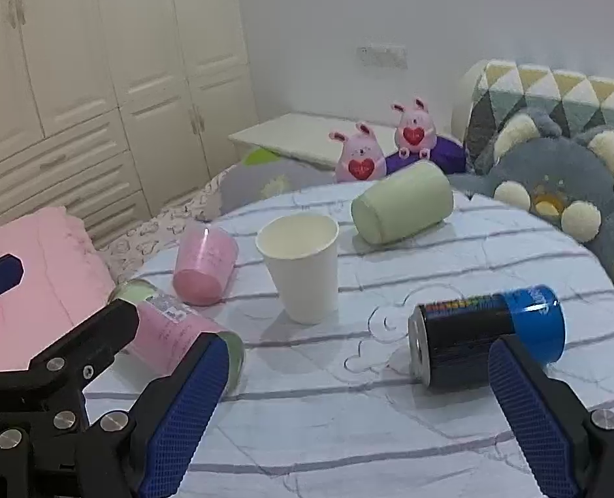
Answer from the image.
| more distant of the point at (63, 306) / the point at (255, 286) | point at (63, 306) |
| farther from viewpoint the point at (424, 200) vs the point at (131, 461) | point at (424, 200) |
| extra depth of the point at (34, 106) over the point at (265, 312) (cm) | 105.3 |
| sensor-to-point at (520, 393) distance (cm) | 9.0 |
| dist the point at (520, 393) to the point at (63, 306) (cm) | 94.5 |
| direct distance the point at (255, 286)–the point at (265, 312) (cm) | 4.6 |
